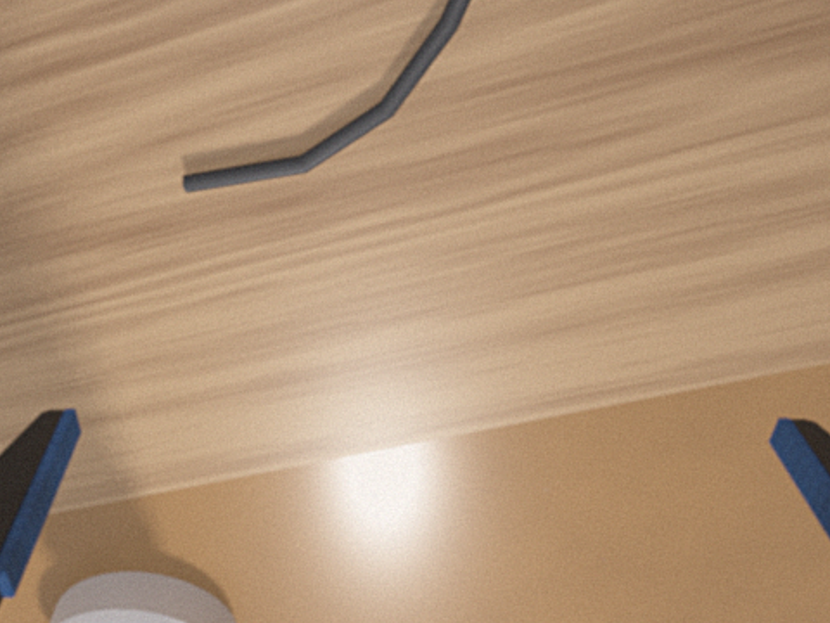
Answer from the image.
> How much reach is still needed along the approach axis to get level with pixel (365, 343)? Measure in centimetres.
13.1 centimetres
